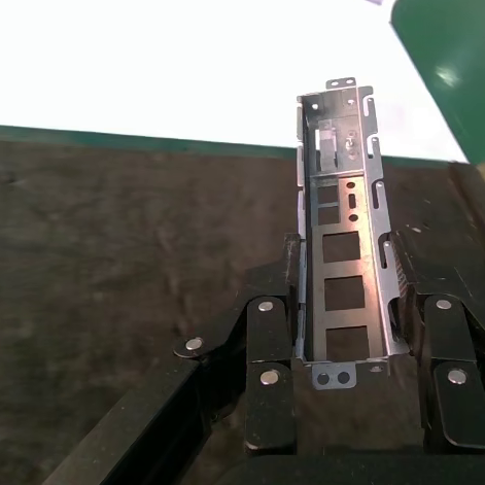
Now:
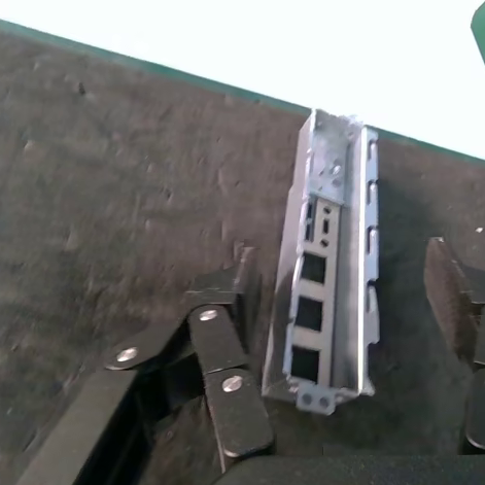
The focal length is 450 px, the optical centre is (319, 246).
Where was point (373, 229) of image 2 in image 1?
moved
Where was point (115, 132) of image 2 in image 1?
[52, 212]
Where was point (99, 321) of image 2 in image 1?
[66, 399]
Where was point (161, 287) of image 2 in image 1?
[120, 353]
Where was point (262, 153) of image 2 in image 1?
[197, 202]
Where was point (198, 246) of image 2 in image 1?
[149, 306]
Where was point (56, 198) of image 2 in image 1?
[4, 290]
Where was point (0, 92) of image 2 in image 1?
out of view
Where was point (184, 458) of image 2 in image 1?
out of view
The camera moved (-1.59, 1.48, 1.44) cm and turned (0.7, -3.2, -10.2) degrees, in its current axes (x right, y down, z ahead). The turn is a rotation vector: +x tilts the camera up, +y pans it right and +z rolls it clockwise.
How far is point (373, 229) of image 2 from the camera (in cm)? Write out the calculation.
In image 1: it moved, so can't triangulate
Estimated depth ≈ 18.2 cm
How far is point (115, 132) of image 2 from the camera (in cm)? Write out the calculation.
In image 1: (52, 212)
Lens distortion: small
Corrected for the turn = (52, 212) rotated by (-0.7, 3.2, 10.2) degrees = (94, 175)
Disparity in y = 175 - 132 = 43 px
Pixels from centre = 175 - 246 = -71 px
Depth = (focal length * move down - pixels from centre * move ahead) / disparity = (450 * 1.48 - (-71) * 1.44) / 43 = (666 - (-102.24)) / 43 = 768.24 / 43 = 17.9 cm
